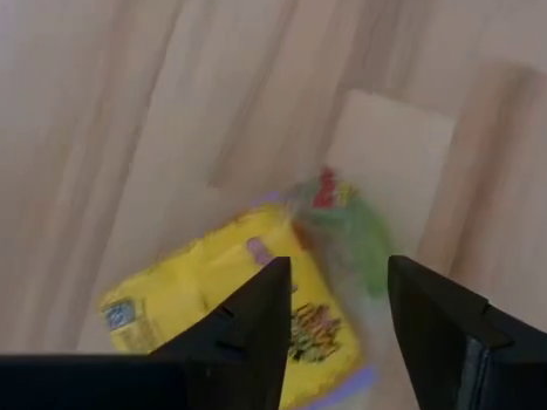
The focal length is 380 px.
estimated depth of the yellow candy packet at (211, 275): 136 millimeters
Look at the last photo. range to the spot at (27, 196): 154 millimeters
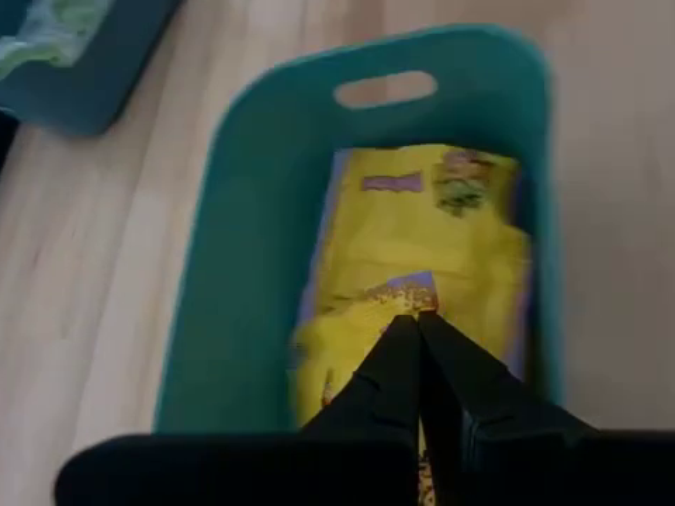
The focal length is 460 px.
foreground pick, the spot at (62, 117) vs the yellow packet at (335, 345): the yellow packet at (335, 345)
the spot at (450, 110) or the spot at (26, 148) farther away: the spot at (26, 148)
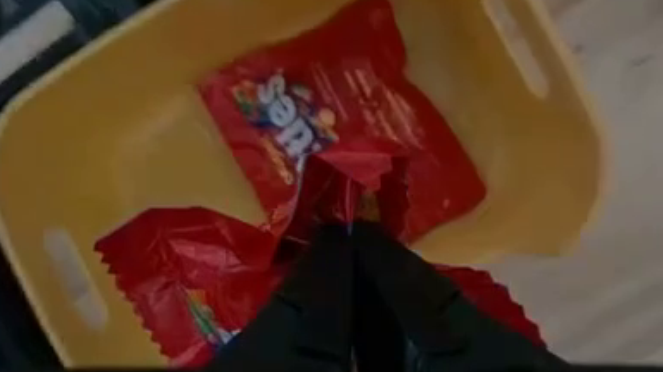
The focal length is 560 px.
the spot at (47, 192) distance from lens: 166 millimeters
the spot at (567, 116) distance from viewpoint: 144 millimeters
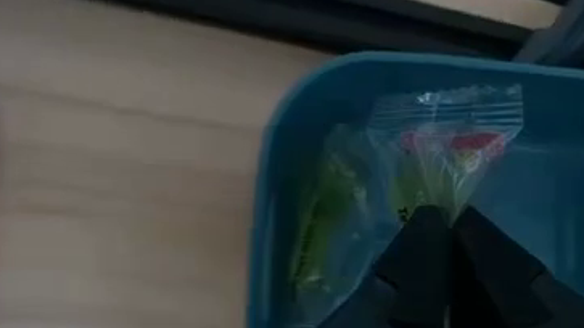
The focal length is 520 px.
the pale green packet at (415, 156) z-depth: 114 millimeters
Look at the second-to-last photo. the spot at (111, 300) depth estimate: 176 millimeters
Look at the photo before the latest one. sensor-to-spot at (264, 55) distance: 188 millimeters
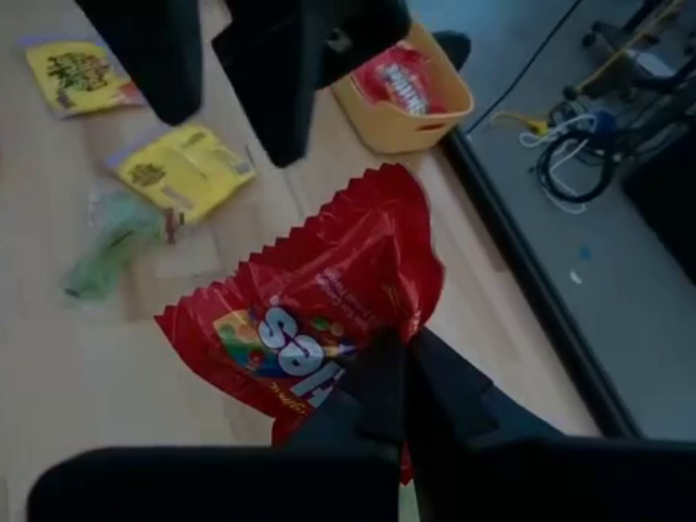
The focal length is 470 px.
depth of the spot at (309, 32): 154 millimeters
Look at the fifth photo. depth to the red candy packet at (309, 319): 108 millimeters
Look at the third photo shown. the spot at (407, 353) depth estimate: 67 millimeters
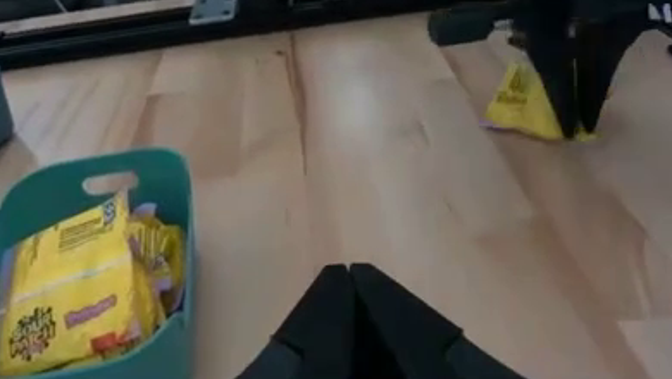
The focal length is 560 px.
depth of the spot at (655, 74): 463 millimeters
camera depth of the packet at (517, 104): 412 millimeters
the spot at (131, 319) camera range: 230 millimeters
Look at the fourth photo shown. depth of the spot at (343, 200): 147 millimeters
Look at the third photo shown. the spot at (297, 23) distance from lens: 184 millimeters
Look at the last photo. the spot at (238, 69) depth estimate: 542 millimeters
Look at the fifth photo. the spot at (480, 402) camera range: 68 millimeters
